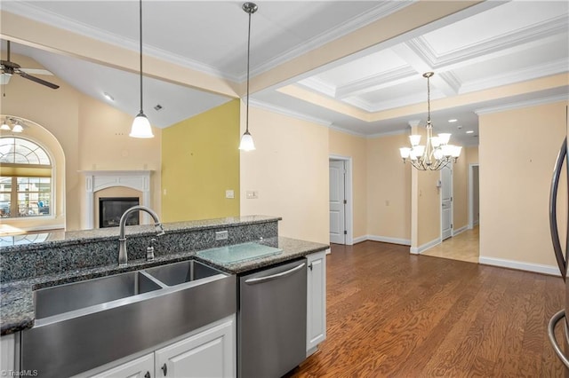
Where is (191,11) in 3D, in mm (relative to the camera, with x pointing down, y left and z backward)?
(-1561, 814, -2412)

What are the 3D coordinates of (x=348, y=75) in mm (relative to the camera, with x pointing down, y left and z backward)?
(-1605, -900, -3898)

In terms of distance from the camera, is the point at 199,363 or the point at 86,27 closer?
the point at 199,363

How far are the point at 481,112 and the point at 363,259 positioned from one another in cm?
324

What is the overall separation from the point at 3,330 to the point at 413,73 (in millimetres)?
4245

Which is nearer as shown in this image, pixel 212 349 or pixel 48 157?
pixel 212 349

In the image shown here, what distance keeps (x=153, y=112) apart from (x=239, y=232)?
4.51 meters

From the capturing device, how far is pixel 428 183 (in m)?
6.03

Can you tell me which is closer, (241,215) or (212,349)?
(212,349)

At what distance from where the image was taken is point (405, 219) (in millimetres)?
6180

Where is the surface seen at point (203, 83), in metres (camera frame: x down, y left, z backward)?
(-1.33, 1.03, -3.47)

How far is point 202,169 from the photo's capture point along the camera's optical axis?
4.89 m

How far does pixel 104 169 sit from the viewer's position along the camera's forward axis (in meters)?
7.18

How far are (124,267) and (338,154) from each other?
5014 millimetres

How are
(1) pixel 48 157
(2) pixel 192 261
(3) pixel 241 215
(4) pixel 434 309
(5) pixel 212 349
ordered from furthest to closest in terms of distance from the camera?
(1) pixel 48 157 > (3) pixel 241 215 > (4) pixel 434 309 > (2) pixel 192 261 > (5) pixel 212 349

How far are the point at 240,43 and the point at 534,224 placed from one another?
5.00m

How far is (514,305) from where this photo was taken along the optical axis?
3.11 metres

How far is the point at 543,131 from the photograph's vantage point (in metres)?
4.17

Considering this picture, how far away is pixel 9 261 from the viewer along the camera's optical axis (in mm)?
1430

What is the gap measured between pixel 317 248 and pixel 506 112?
4397 millimetres

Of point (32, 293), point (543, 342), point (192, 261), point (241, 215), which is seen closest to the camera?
point (32, 293)

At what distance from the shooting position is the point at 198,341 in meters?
1.50

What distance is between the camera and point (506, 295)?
3.39 meters
